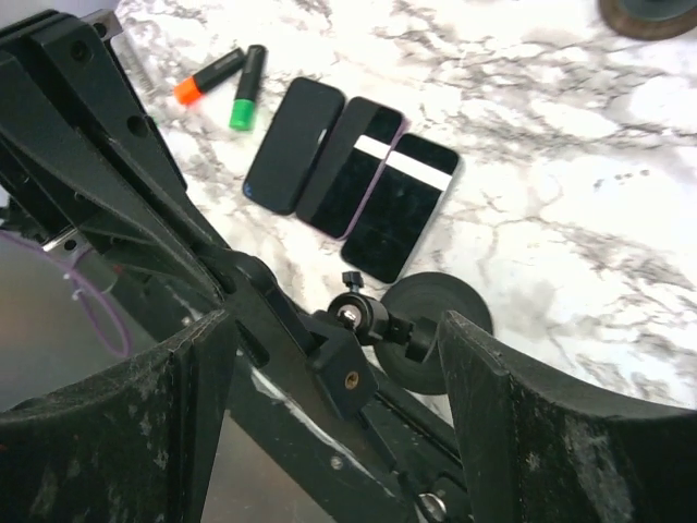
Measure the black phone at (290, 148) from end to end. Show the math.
True size ≈ 15.1 cm
Opposite edges: (263, 206), (322, 84)
Size in the image = √((322 − 263)² + (206 − 84)²) = 136 px
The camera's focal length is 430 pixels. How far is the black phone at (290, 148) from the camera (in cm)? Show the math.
Distance = focal length × true size / size in the image = 430 × 15.1 / 136 = 47.7 cm
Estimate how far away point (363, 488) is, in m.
0.406
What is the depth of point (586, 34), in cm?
38.3
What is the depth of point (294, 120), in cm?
47.8
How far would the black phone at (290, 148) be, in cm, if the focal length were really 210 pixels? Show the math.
Distance = focal length × true size / size in the image = 210 × 15.1 / 136 = 23.3 cm
